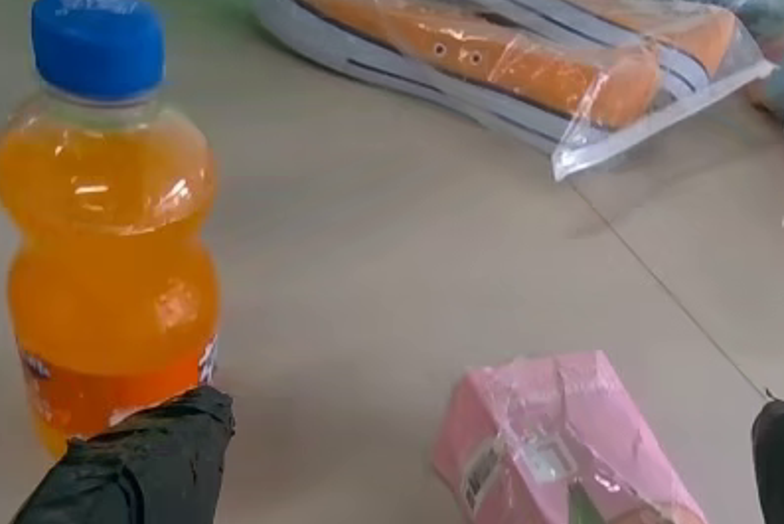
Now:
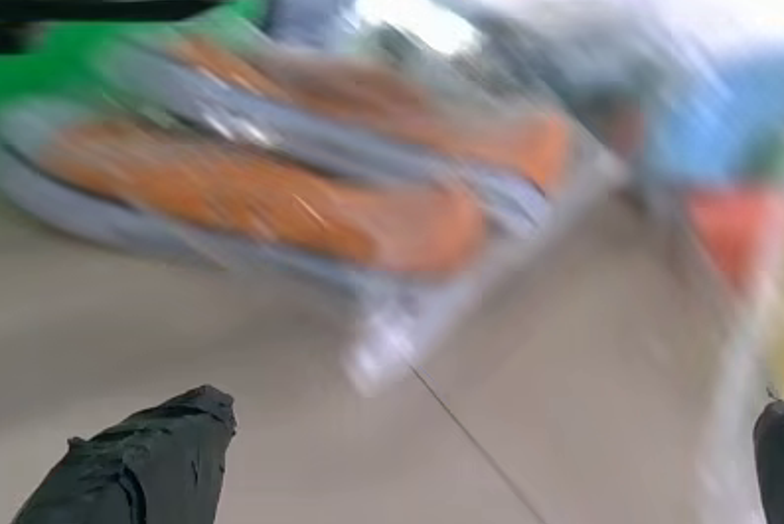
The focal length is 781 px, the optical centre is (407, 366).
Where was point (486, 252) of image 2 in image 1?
[659, 114]
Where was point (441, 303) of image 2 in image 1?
[622, 143]
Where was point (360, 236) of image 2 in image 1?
[561, 82]
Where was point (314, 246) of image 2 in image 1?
[520, 88]
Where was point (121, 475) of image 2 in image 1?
on the gripper
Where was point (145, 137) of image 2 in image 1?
out of view
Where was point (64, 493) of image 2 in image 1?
on the gripper
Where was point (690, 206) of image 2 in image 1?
out of view
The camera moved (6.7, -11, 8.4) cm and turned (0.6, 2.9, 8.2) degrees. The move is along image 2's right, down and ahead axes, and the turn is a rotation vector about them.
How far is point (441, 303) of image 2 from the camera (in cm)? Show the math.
Match in image 1: (622, 143)
Lens distortion: small
Without the rotation = (622, 143) rotated by (-0.6, -2.9, -8.2) degrees = (547, 129)
Parallax in y = 129 − 303 = -174 px
Pixels from centre = 129 − 366 = -237 px
Depth = (focal length × move down − pixels from centre × move ahead) ÷ parallax = (781 × (-11) − (-237) × 8.4) ÷ (-174) = (-8591 − (-1990.8)) ÷ (-174) = -6600.2 ÷ (-174) = 37.9 cm
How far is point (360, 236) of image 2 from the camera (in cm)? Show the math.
Match in image 1: (561, 82)
Lens distortion: small
Without the rotation = (561, 82) rotated by (-0.6, -2.9, -8.2) degrees = (479, 77)
Parallax in y = 77 − 236 = -159 px
Pixels from centre = 77 − 366 = -289 px
Depth = (focal length × move down − pixels from centre × move ahead) ÷ parallax = (781 × (-11) − (-289) × 8.4) ÷ (-159) = (-8591 − (-2427.6)) ÷ (-159) = -6163.4 ÷ (-159) = 38.8 cm
